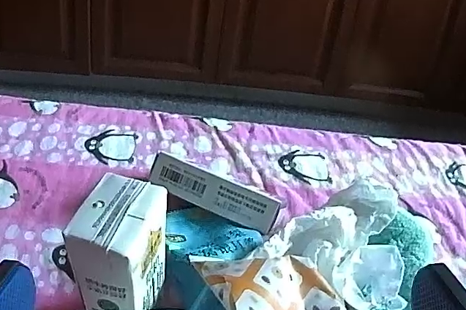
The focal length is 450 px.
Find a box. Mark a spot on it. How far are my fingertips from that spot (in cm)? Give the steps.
Where the fingertips would meet: pixel (223, 264), depth ≈ 13.1 cm
Box: pixel (248, 207), depth ≈ 32.8 cm
Ahead = object depth − fingertip depth = 32.8 − 13.1 = 19.7 cm
Right of the fingertips ≈ 1.8 cm
Down from the fingertips ≈ 0.9 cm
Total distance = √(ahead² + right² + down²) = √(19.7² + 1.8² + 0.9²) = 19.8 cm
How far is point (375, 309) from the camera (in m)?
0.257
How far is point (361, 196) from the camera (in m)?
0.334
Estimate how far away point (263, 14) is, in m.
1.288
